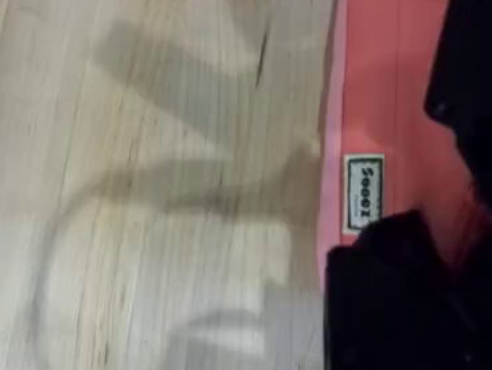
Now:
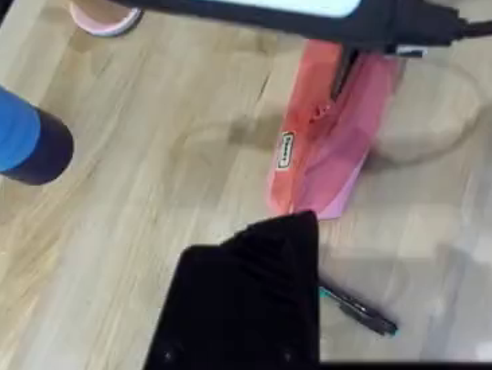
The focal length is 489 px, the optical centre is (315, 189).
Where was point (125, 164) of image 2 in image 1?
[16, 258]
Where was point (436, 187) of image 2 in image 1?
out of view
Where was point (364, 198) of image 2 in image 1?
out of view
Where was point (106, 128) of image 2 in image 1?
out of view
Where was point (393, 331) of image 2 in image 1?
out of view
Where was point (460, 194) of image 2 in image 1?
out of view
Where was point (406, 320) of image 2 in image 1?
out of view
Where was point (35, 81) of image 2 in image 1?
out of view
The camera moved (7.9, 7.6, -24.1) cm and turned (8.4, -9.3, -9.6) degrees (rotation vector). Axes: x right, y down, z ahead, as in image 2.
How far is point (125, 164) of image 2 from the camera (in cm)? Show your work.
Match in image 1: (16, 258)
Lens distortion: small
With the camera's turn undone = (16, 258) rotated by (-8.4, 9.3, 9.6) degrees = (98, 282)
Shift in y = 282 - 164 = 118 px
Pixels from centre = 282 - 189 = 93 px
Depth = (focal length × move down - pixels from centre × move ahead) / shift = (489 × 7.6 - 93 × (-24.1)) / 118 = (3716.4 - (-2241.3)) / 118 = 5957.7 / 118 = 50.5 cm
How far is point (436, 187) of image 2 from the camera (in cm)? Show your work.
Match in image 1: out of view, so can't triangulate
Depth ≈ 47.8 cm
